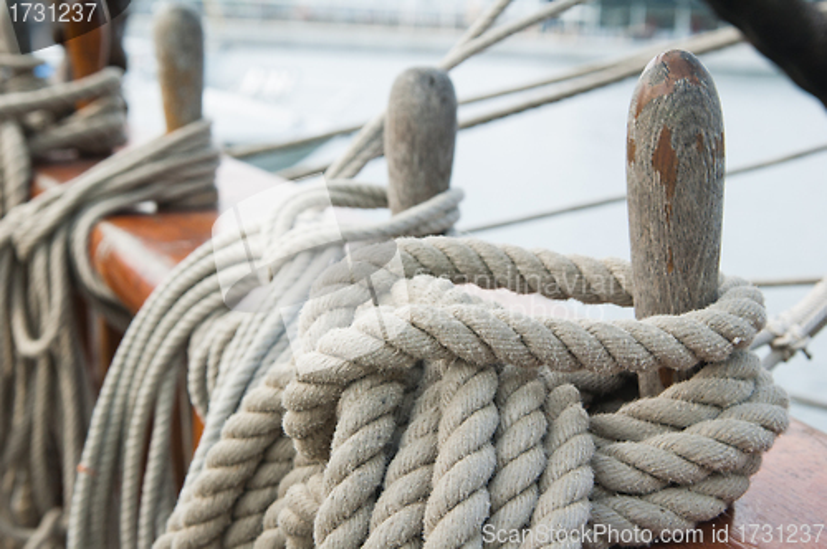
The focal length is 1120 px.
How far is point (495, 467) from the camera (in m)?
0.532
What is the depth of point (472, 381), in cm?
54.1
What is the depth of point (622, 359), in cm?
53.7
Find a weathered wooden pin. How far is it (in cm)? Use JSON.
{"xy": [674, 192], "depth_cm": 52.1}
